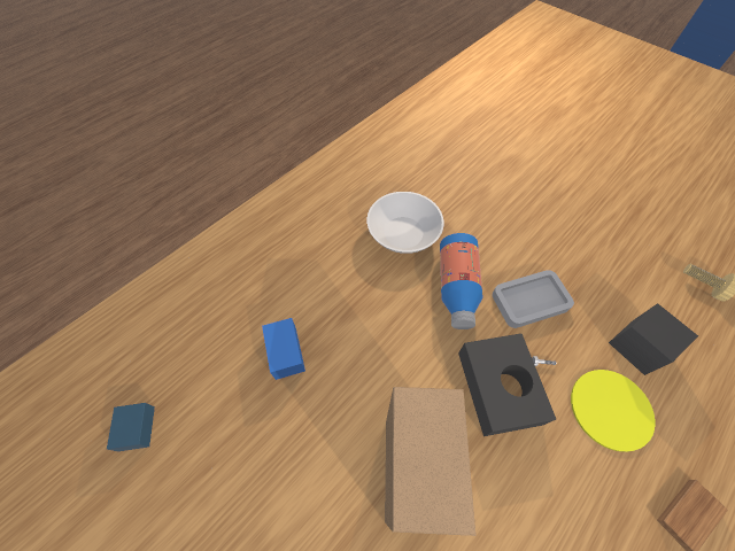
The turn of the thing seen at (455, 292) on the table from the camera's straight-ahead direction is 4°.
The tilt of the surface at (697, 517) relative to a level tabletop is 0°.
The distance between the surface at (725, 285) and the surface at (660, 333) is 161 mm.
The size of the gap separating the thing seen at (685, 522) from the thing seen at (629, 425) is 50 mm.
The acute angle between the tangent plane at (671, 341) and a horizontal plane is 0°.
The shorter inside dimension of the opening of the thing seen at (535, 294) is 46 mm.
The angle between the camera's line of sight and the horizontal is 59°.
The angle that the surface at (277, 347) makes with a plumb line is 90°.
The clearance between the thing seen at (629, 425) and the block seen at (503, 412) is 41 mm.
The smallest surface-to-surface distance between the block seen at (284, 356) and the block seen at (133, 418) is 146 mm.
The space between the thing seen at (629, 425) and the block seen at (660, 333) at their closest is 21 mm.
